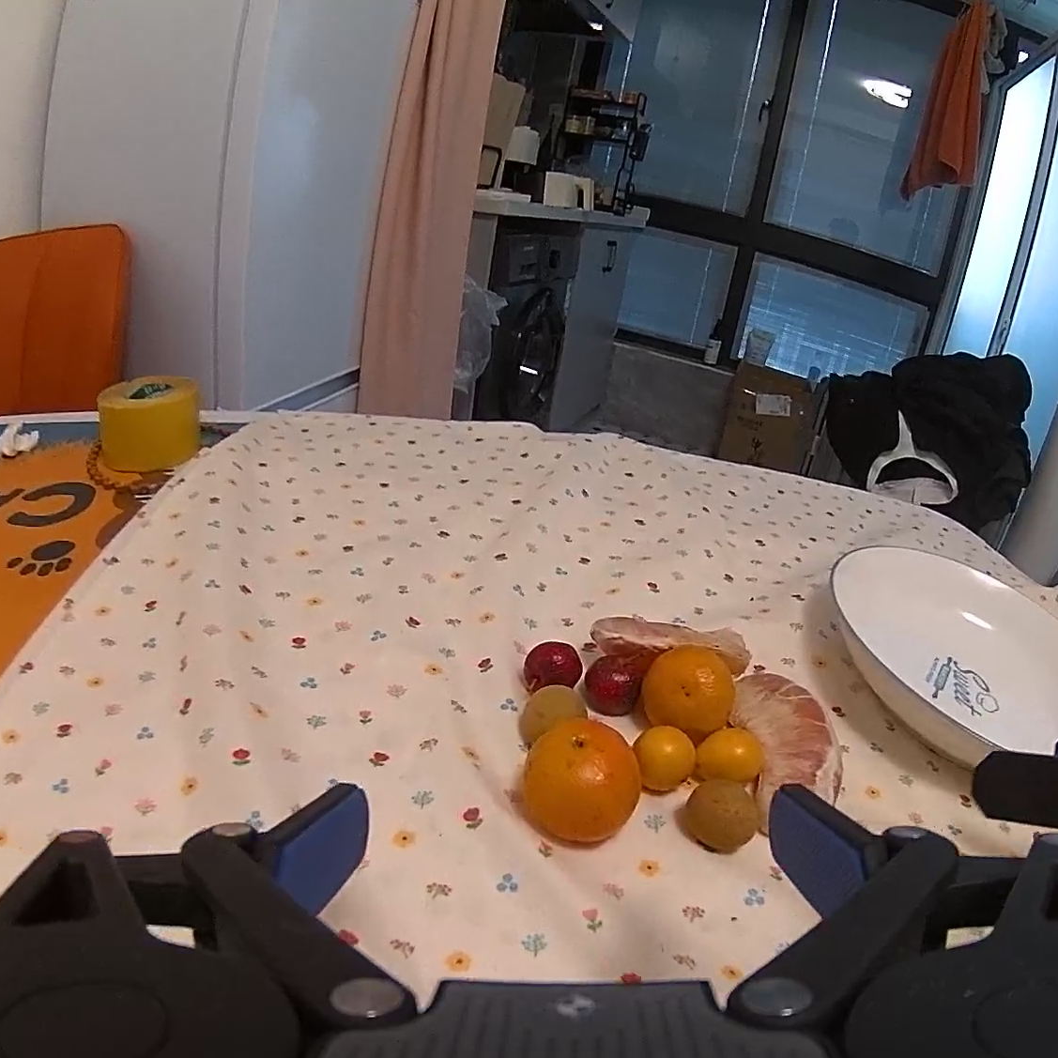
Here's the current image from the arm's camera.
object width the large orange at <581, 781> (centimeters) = 4.0
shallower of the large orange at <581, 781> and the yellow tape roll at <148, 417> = large orange
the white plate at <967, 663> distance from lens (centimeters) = 38.3
